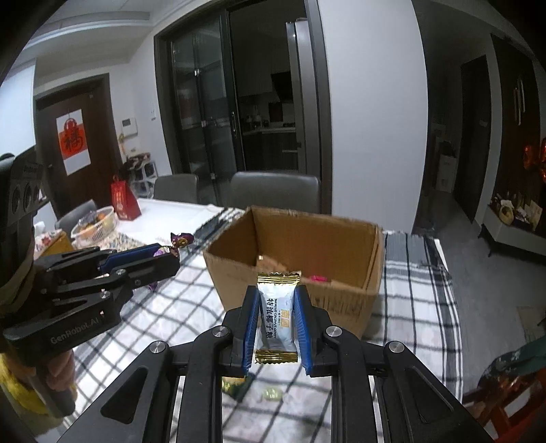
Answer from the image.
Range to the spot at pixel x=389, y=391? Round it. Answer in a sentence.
Judging by eye, the spot at pixel x=389, y=391 is 0.05 m from the camera.
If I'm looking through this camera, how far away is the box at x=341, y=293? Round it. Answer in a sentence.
Along the camera's viewing axis, the box at x=341, y=293 is 0.21 m out.
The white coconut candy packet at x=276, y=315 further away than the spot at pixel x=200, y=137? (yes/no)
No
